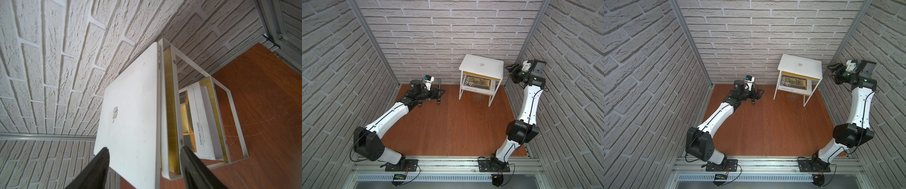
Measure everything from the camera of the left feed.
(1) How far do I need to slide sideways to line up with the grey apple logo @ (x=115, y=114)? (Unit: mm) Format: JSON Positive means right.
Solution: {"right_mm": -81}
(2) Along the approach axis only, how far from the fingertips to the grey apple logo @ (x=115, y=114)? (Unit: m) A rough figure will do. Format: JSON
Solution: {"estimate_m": 0.16}
